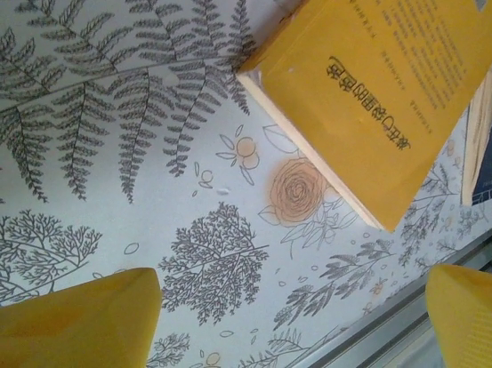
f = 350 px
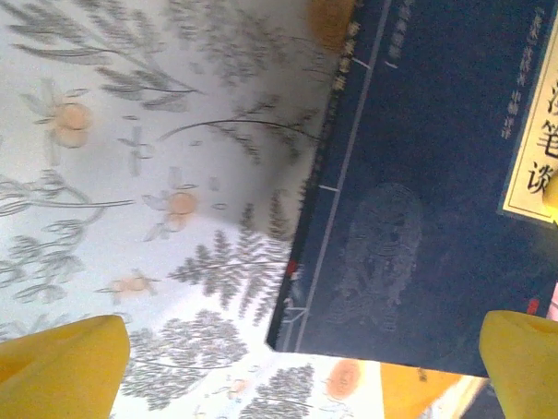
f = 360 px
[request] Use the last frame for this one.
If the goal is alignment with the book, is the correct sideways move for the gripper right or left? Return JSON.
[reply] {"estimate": "right"}
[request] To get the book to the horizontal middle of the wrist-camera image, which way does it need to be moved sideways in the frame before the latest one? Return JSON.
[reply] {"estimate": "left"}
